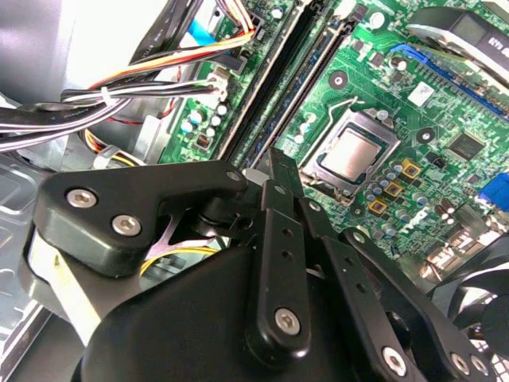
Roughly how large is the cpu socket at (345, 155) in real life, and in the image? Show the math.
Real size ≈ 6.5 cm
Edge pixels: (318, 189), (376, 120)
Size in pixels = √((376 - 318)² + (189 - 120)²) = 90 px
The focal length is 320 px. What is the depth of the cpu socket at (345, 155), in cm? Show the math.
Distance = focal length · real size / size in pixels = 320 · 6.5 / 90 = 23.1 cm
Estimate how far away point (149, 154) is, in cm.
24.3
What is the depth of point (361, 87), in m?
0.203
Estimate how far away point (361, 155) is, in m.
0.221
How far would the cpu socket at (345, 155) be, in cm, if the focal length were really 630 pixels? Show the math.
Distance = focal length · real size / size in pixels = 630 · 6.5 / 90 = 45.5 cm
